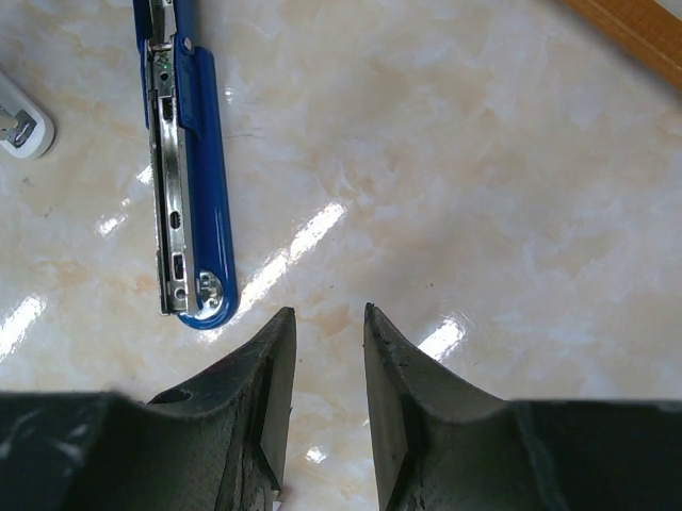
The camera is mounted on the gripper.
Determine whether the point at (432, 388) is positioned farther from the camera than the point at (669, 220). Reply YES or NO. NO.
Distance of the point at (626, 284) from the lens in millimeters? A rough figure will do. Leave out the unit. 210
Is the camera more than 100mm away from the point at (459, 329)? Reply YES or NO. YES.
What's the depth to the point at (594, 293) in millimeters? A rough figure will do. Leave out the unit. 212
Please tell me the depth of the point at (441, 297) as seen from the camera. I need it in millimeters. A rough figure will do. Leave out the unit. 222
